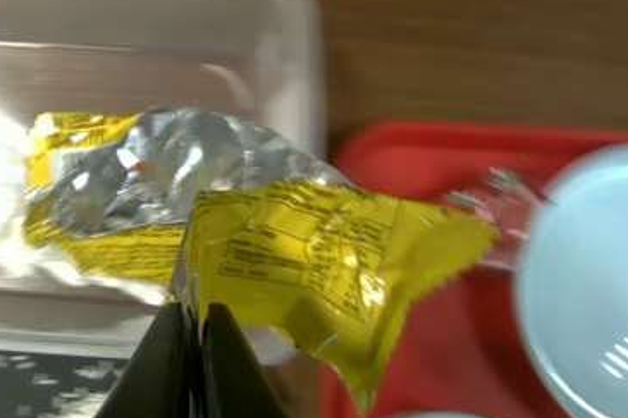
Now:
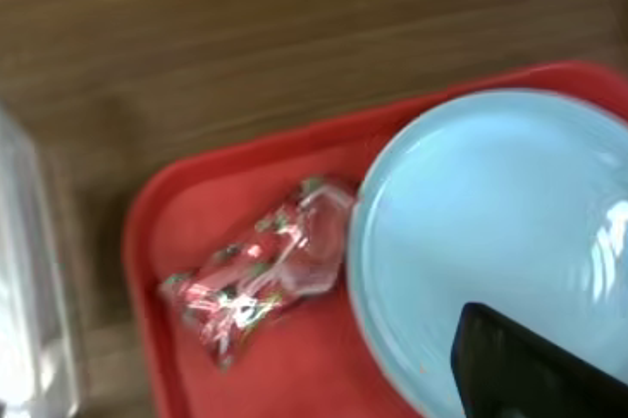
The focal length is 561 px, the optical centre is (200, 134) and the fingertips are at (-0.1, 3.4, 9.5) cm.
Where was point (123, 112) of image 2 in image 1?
[345, 65]
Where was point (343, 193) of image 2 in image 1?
[531, 192]
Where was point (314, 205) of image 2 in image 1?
[509, 195]
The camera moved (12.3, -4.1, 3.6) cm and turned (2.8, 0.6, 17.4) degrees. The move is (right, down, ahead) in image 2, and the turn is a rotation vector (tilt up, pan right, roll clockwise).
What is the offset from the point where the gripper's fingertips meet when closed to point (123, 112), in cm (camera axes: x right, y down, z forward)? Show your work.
Same point in image 1: (345, 65)
Lens distortion: small
Corrected for the turn = (345, 65) rotated by (-2.8, -0.6, -17.4) degrees = (315, 54)
Disparity in x = 315 − 123 = 192 px
Pixels from centre = 315 − 200 = 115 px
Depth = (focal length × move right − pixels from centre × move ahead) / disparity = (561 × 12.3 − 115 × 3.6) / 192 = (6900.3 − 414) / 192 = 6486.3 / 192 = 33.8 cm
Right of the camera = (x − centre x) × depth / focal length = (123 − 200) × 33.8 / 561 = -4.6 cm
Down from the camera = (y − centre y) × depth / focal length = (112 − 134) × 33.8 / 561 = -1.3 cm
From the fingertips = (right, down, depth) − fingertips = (-4.6, -1.3, 33.8) − (-0.1, 3.4, 9.5) = (-4.5, -4.7, 24.3) cm
Would the fingertips close on that exact spot? no
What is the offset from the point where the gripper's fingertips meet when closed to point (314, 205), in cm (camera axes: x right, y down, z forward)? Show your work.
Same point in image 1: (509, 195)
Lens distortion: small
Corrected for the turn = (509, 195) rotated by (-2.8, -0.6, -17.4) degrees = (510, 128)
Disparity in x = 510 − 314 = 196 px
Pixels from centre = 510 − 200 = 310 px
Depth = (focal length × move right − pixels from centre × move ahead) / disparity = (561 × 12.3 − 310 × 3.6) / 196 = (6900.3 − 1116) / 196 = 5784.3 / 196 = 29.5 cm
Right of the camera = (x − centre x) × depth / focal length = (314 − 200) × 29.5 / 561 = 6.0 cm
Down from the camera = (y − centre y) × depth / focal length = (205 − 134) × 29.5 / 561 = 3.7 cm
From the fingertips = (right, down, depth) − fingertips = (6.0, 3.7, 29.5) − (-0.1, 3.4, 9.5) = (6.1, 0.3, 20.0) cm
Would the fingertips close on that exact spot? no
